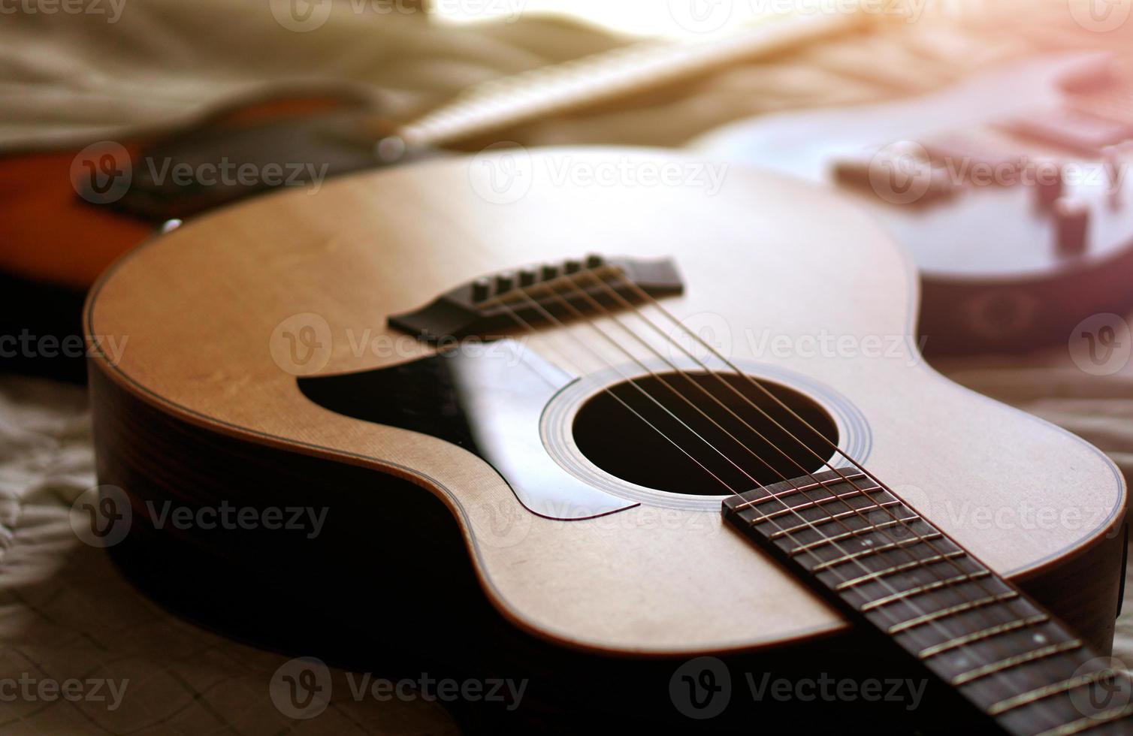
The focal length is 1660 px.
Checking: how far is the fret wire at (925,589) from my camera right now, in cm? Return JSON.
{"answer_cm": 60.0}
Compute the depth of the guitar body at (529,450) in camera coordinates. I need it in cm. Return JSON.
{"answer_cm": 69.1}
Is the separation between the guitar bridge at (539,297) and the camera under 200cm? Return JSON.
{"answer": true}
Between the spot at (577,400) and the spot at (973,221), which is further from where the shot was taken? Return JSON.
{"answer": "spot at (973,221)"}
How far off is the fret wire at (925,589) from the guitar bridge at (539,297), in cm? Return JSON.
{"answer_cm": 29.3}
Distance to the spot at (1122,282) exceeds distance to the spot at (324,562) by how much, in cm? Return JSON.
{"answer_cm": 26.2}
